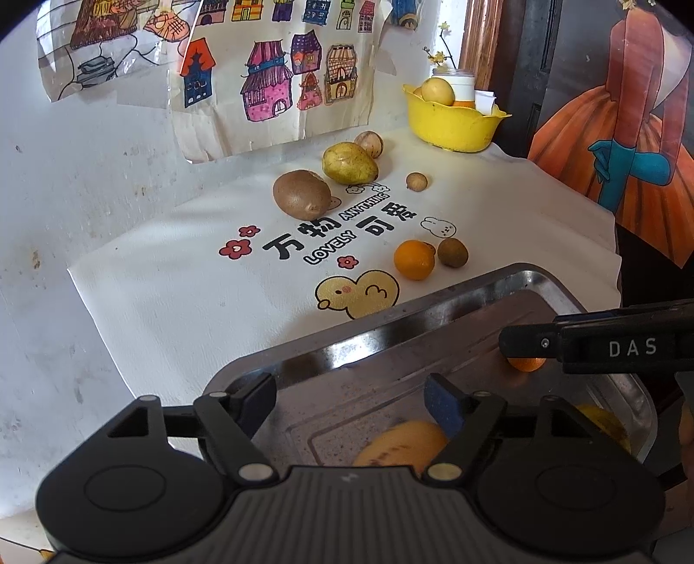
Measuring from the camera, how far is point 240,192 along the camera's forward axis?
36.8 centimetres

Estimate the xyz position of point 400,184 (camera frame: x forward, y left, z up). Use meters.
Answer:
(0.417, -0.069, 0.160)

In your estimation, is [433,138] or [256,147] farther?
[433,138]

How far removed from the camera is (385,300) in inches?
10.20

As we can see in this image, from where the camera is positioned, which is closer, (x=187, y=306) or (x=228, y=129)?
(x=187, y=306)

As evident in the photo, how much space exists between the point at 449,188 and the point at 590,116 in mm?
592

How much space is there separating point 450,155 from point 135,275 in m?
0.533

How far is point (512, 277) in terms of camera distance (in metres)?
0.253

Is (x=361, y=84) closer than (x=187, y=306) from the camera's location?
No

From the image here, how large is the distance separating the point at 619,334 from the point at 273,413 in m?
0.176

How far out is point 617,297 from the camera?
0.945ft

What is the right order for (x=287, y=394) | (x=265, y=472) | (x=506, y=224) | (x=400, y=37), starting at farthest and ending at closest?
1. (x=400, y=37)
2. (x=506, y=224)
3. (x=287, y=394)
4. (x=265, y=472)

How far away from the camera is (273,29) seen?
0.285 m

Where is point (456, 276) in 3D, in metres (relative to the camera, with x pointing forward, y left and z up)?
(0.290, -0.099, 0.024)

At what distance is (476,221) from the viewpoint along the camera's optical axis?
36.5 cm

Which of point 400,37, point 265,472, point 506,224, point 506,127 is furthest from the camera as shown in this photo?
point 506,127

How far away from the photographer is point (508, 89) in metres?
0.656

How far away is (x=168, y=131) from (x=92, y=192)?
109 millimetres

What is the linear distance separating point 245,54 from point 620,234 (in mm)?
958

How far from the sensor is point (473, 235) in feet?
1.125

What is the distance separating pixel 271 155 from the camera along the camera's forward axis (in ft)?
1.357

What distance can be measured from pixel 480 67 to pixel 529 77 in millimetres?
239

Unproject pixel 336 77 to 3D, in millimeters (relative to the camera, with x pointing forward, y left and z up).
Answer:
(409, 21, 347)
